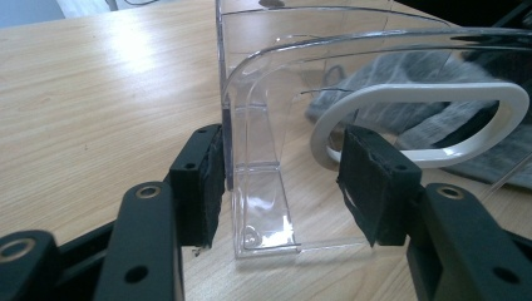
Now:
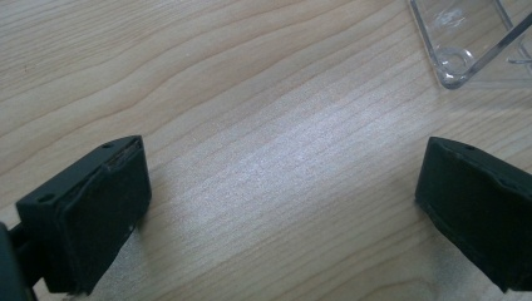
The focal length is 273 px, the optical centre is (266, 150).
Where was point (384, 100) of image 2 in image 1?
[203, 270]
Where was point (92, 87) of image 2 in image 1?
out of view
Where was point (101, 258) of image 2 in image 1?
on the gripper
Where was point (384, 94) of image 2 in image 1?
[204, 265]
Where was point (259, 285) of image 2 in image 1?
out of view
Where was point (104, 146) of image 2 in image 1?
on the gripper
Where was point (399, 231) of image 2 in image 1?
out of view
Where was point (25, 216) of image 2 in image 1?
on the gripper
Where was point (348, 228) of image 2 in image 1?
out of view
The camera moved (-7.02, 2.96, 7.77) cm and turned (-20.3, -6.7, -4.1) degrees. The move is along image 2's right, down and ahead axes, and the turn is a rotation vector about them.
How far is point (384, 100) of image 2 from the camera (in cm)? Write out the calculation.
In image 1: (203, 270)
Lens distortion: small
Corrected for the turn = (203, 270) rotated by (20.3, 6.7, 4.1) degrees = (236, 162)
Shift in x = 236 - 384 = -148 px
Pixels from centre = 236 - 266 = -30 px
Depth = (focal length * move right - pixels from centre * move ahead) / shift = (273 * (-7.02) - (-30) * 7.77) / (-148) = (-1916.46 - (-233.1)) / (-148) = -1683.36 / (-148) = 11.4 cm
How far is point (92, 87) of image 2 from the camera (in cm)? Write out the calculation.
In image 1: out of view, so can't triangulate
Estimated depth ≈ 11.3 cm
